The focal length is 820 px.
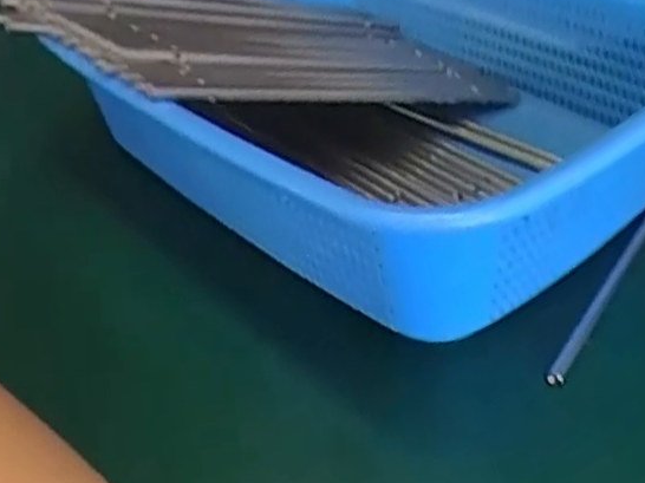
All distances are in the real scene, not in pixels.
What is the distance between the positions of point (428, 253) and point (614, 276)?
0.319 feet

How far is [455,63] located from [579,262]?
0.152 m

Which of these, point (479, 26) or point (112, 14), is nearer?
point (112, 14)

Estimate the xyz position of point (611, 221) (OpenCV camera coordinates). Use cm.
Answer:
(11.0, -0.8, 30.9)

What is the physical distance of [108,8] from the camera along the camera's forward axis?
358 mm

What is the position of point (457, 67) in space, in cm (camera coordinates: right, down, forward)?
(7.1, -9.1, 42.4)

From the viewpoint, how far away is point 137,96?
1.020 ft

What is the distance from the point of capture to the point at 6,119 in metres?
0.496

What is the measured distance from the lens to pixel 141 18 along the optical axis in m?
0.371

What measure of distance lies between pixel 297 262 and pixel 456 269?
7.8 centimetres

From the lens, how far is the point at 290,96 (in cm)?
33.7

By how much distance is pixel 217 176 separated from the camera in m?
0.302

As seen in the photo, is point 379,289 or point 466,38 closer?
point 379,289

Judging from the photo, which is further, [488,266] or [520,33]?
[520,33]

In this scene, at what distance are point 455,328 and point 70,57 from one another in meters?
0.193

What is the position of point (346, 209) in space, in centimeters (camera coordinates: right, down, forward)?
(0.7, -1.0, 24.8)

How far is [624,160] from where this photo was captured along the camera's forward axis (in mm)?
261

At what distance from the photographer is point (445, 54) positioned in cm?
42.7

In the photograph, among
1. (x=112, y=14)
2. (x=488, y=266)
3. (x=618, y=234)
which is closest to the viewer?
(x=488, y=266)

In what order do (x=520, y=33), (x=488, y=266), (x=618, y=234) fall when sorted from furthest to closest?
(x=520, y=33) → (x=618, y=234) → (x=488, y=266)

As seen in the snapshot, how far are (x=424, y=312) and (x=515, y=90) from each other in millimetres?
176

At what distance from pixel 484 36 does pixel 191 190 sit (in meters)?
0.169

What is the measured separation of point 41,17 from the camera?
1.137ft
